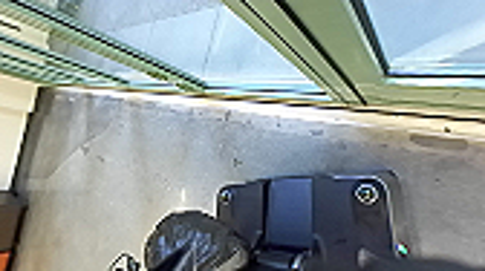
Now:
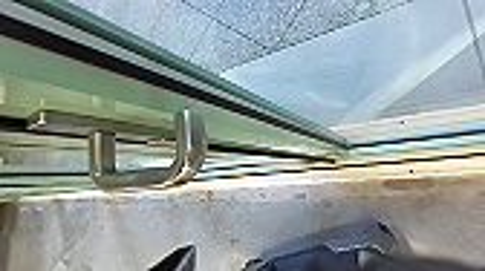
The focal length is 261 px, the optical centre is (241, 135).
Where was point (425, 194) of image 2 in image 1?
[453, 156]
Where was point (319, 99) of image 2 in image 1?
hidden
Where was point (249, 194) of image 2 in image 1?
[266, 122]
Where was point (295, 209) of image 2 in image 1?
[308, 144]
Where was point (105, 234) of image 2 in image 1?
[123, 133]
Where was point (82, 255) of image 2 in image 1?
[99, 146]
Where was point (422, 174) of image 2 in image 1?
[459, 135]
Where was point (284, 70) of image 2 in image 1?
out of view
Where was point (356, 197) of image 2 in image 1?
[375, 145]
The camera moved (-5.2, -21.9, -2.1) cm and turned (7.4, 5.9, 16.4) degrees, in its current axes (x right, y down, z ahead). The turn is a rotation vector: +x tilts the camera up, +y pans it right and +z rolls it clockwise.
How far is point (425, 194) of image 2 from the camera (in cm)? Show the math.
Match in image 1: (453, 156)
Lens distortion: small
With the camera's turn undone = (453, 156) rotated by (-7.4, -5.9, -16.4) degrees = (415, 134)
Shift in y = 134 - 194 = -60 px
Pixels from centre = 134 - 135 = -1 px
Depth = (focal length × move down - pixels from centre × move ahead) / shift = (261 × (-21.9) - (-1) × (-2.1)) / (-60) = (-5715.9 - 2.1) / (-60) = -5718 / (-60) = 95.3 cm
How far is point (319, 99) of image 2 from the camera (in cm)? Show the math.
Match in image 1: hidden, so can't triangulate
Estimated depth ≈ 104.5 cm
